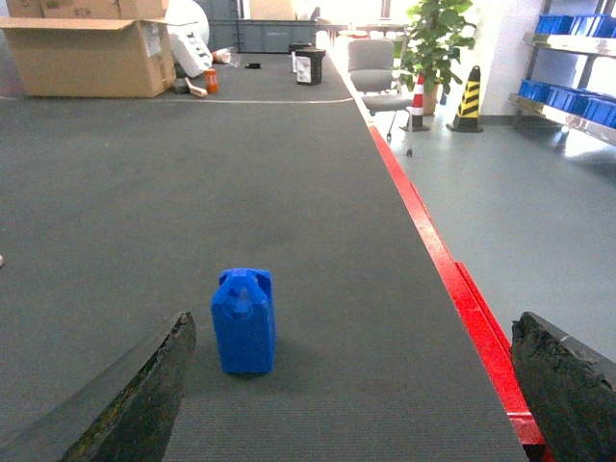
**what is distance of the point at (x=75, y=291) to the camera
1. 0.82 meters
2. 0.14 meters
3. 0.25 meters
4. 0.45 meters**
4.

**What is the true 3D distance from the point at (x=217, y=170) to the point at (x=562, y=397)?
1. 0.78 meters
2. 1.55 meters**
1.

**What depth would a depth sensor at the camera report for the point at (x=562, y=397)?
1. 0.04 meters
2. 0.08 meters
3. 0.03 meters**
2.

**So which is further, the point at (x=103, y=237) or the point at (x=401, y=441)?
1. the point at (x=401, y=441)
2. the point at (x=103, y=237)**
2.

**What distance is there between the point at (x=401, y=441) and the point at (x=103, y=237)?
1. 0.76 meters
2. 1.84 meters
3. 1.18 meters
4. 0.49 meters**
4.

